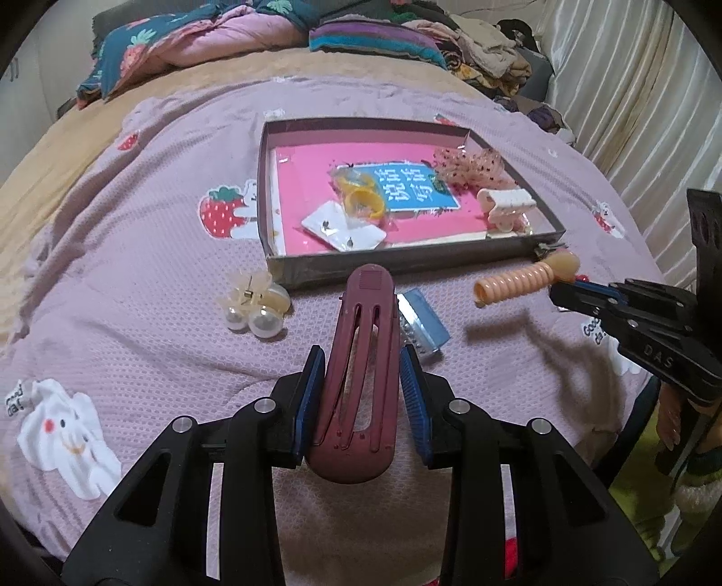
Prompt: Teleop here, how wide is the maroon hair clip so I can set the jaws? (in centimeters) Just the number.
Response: 3.0

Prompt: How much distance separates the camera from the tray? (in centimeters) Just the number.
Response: 20.0

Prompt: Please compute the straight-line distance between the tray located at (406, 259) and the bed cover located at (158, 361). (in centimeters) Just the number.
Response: 19.1

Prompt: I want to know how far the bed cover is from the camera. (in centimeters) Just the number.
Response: 14.7

